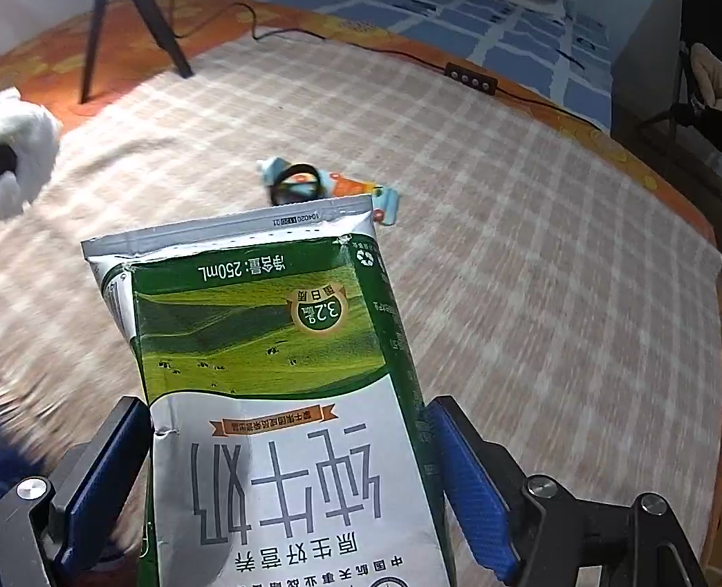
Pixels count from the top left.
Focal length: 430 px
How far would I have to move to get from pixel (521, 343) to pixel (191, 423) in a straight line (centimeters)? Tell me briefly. Best guess: 22.8 cm.
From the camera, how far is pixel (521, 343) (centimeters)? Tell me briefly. Its depth is about 26.5 cm.
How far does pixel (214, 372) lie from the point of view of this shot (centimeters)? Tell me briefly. That's 9.6 cm.
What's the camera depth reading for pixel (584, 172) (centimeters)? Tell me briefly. Approximately 40.0 cm.
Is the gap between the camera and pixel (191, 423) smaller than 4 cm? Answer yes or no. No.
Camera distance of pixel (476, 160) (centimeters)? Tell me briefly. The depth is 37.1 cm.
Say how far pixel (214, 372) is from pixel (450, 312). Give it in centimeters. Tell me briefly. About 19.6 cm, straight-line.
